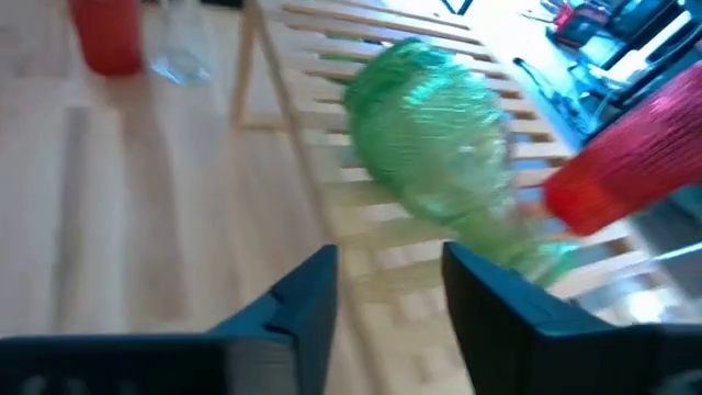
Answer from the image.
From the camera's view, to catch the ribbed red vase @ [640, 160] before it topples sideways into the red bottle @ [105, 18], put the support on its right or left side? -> left
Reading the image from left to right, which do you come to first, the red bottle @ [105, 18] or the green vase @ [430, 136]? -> the red bottle
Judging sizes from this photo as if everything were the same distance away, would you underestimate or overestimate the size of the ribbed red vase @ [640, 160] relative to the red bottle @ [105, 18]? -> overestimate
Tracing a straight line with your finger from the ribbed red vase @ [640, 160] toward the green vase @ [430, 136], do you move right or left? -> left
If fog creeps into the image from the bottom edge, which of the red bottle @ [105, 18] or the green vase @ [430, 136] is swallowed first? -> the green vase
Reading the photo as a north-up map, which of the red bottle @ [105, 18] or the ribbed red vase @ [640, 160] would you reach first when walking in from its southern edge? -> the ribbed red vase
